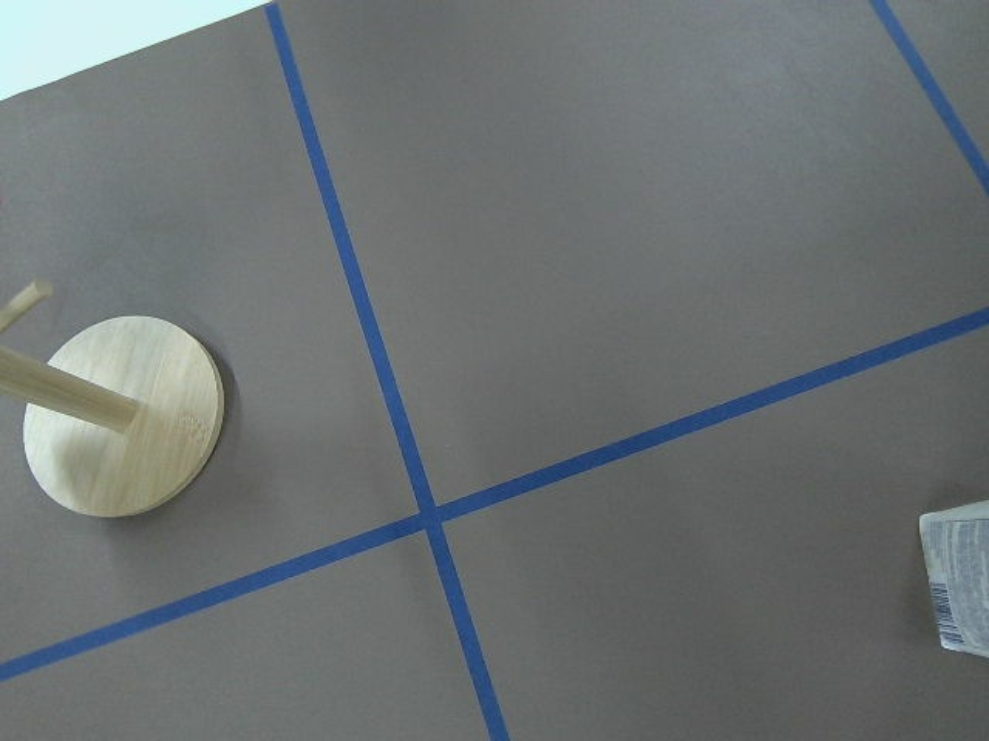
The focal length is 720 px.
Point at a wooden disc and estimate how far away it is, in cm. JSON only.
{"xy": [101, 471], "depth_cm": 43.9}
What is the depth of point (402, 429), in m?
0.443
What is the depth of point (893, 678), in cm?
38.5
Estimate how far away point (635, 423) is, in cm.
43.2
